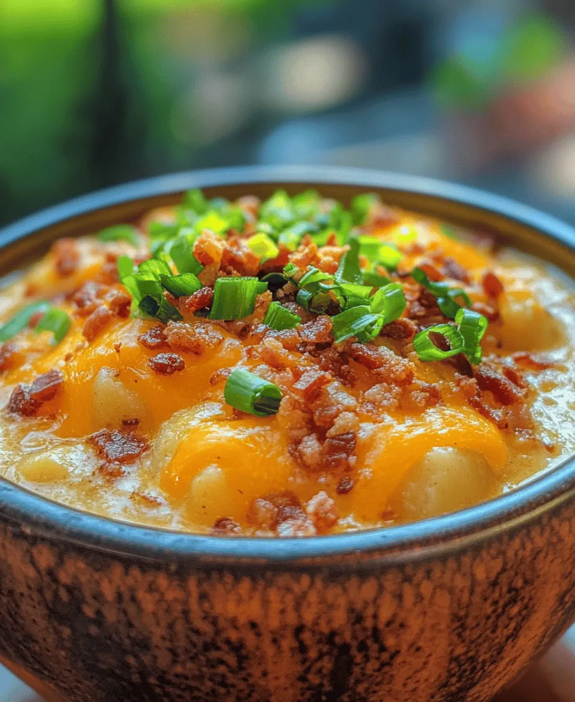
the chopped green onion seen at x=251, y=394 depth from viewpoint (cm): 26
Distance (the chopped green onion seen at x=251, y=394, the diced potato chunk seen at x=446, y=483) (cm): 4
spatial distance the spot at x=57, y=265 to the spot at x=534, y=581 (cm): 18
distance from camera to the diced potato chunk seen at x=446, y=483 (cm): 25
